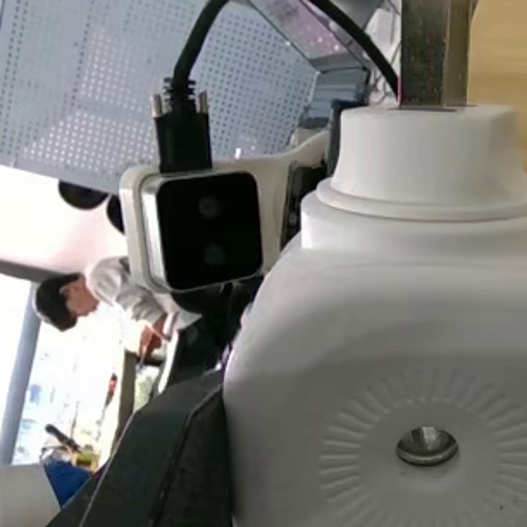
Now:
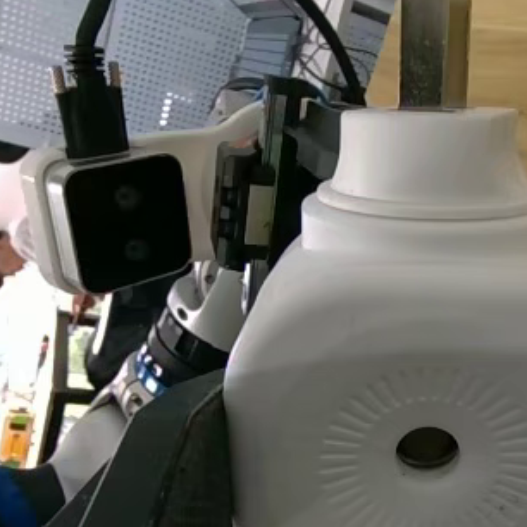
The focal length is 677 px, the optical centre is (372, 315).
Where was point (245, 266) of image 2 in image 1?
hidden
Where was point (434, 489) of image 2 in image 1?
moved
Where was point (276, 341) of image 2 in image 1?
moved
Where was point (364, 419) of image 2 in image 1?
moved
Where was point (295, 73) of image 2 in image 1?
hidden
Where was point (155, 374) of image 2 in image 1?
hidden
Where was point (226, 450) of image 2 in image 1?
on the gripper
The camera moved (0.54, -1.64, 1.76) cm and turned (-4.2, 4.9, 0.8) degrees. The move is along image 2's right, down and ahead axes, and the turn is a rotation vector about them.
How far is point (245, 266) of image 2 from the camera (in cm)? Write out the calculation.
Match in image 1: hidden, so can't triangulate
Depth ≈ 23.3 cm
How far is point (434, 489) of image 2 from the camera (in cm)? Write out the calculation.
Match in image 1: it moved, so can't triangulate
Depth ≈ 9.4 cm
